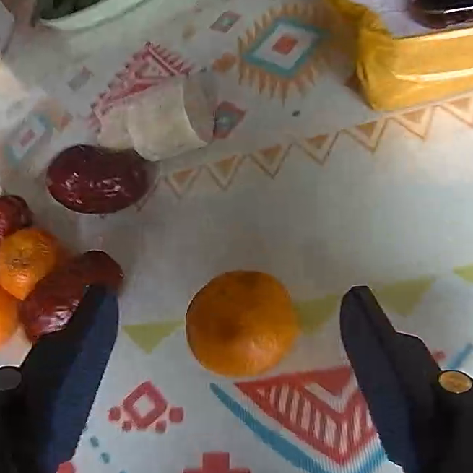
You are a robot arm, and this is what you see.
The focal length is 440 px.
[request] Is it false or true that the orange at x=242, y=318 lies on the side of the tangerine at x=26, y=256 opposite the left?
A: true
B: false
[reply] A
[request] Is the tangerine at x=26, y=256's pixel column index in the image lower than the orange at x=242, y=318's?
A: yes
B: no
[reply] A
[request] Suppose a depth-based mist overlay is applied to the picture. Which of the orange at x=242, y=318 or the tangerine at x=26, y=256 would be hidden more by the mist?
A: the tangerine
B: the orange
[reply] A
